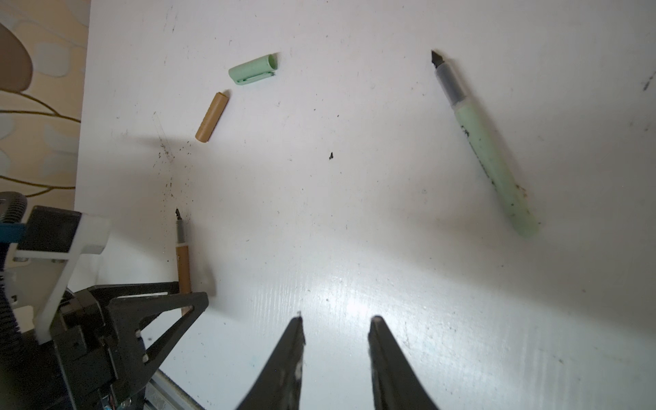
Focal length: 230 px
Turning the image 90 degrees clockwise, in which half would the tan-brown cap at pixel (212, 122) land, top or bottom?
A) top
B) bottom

A) top

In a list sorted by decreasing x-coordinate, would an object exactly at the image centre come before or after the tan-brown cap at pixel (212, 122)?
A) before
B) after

A) before

